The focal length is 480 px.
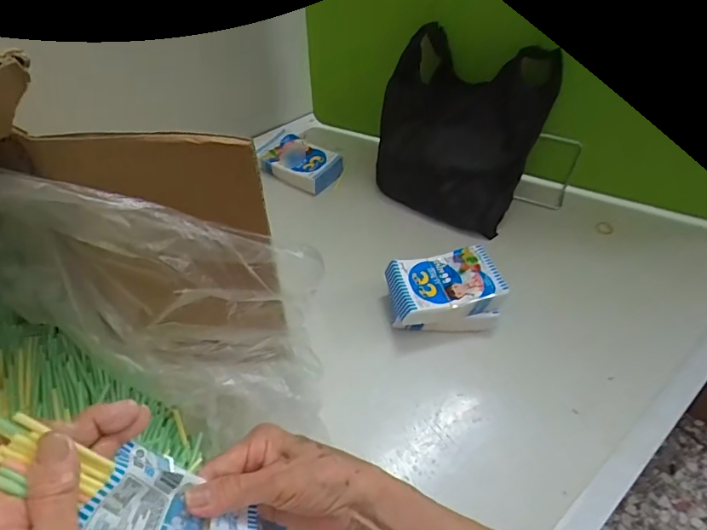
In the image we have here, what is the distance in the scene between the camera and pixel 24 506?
225mm

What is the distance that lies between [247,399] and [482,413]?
0.723ft

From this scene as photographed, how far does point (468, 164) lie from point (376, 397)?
0.960 ft

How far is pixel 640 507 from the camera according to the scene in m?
0.98

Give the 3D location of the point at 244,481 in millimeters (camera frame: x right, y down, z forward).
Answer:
(-68, 136, 300)

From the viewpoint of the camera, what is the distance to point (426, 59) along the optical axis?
0.56m

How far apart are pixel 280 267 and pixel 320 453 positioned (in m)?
0.14

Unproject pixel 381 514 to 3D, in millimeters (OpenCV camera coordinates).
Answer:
(18, 166, 318)

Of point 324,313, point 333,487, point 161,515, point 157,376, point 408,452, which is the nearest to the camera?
point 161,515

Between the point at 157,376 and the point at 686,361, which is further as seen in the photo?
the point at 686,361

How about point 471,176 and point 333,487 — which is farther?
point 471,176

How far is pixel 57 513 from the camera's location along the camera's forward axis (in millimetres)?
222

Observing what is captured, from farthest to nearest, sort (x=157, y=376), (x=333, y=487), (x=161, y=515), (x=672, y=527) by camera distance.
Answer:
(x=672, y=527) > (x=157, y=376) > (x=333, y=487) > (x=161, y=515)

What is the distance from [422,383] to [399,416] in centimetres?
4.0

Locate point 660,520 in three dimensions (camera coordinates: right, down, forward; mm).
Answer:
(630, 523, 982)

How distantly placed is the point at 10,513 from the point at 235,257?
0.561 ft

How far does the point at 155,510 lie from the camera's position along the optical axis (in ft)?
0.91

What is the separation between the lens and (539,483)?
45.3 cm

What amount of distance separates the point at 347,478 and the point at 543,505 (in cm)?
24.2

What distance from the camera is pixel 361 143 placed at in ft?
2.15

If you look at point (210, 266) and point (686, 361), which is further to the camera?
point (686, 361)

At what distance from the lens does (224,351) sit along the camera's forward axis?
372 mm

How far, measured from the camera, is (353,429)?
44.6 centimetres
